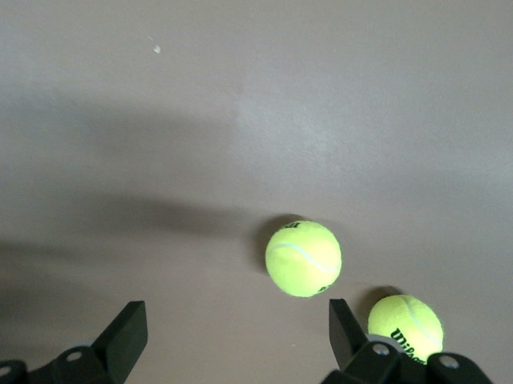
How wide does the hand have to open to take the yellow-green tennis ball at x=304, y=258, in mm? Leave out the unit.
65
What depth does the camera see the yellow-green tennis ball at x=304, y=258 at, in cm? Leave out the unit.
25.1
